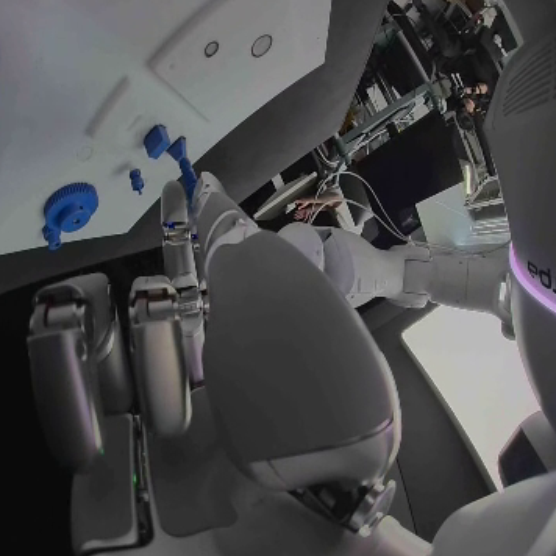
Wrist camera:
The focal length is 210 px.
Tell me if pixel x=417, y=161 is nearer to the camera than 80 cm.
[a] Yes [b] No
b
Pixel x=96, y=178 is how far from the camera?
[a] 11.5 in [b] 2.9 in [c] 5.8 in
c
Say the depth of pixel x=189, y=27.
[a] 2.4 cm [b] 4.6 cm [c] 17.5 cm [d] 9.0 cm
d
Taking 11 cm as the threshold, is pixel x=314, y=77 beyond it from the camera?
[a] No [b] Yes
b
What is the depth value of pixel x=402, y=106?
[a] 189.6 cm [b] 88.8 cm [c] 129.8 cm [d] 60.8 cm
b
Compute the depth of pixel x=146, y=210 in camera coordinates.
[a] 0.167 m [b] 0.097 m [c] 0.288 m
c
